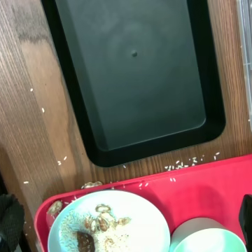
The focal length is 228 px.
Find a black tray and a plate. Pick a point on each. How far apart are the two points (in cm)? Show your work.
Black tray: at (138, 77), depth ≈ 31.8 cm
Plate: at (107, 224), depth ≈ 35.0 cm
Offset in the image plane ≈ 22.5 cm
Depth offset = 35.0 − 31.8 = 3.2 cm
Total distance = √(offset in the image plane² + depth offset²) = √(22.5² + 3.2²) = 22.7 cm
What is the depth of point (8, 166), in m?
0.331
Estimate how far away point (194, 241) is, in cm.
37.5
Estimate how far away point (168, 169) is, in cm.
35.1
